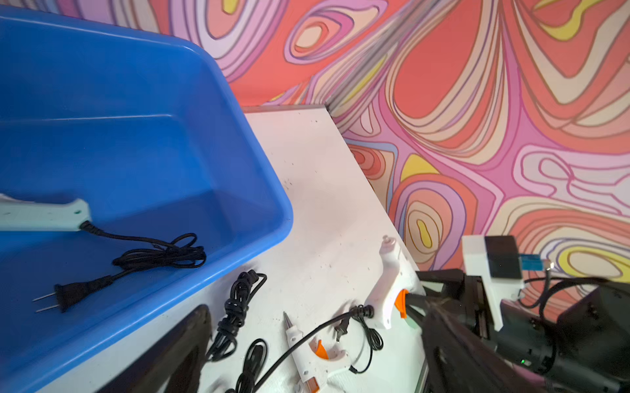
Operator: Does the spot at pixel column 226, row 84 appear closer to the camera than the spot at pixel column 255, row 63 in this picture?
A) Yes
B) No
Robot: A) Yes
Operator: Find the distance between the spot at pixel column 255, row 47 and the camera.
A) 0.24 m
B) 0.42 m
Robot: B) 0.42 m
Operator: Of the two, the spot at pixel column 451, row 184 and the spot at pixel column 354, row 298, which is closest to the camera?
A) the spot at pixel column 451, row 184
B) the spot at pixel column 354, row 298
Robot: B) the spot at pixel column 354, row 298
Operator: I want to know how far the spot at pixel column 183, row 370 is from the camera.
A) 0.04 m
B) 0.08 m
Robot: B) 0.08 m
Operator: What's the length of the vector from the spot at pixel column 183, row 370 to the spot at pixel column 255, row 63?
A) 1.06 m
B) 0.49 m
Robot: B) 0.49 m
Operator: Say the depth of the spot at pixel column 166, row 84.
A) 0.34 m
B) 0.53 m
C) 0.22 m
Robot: A) 0.34 m
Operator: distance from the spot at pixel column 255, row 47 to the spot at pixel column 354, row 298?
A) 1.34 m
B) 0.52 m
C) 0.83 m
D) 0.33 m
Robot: B) 0.52 m
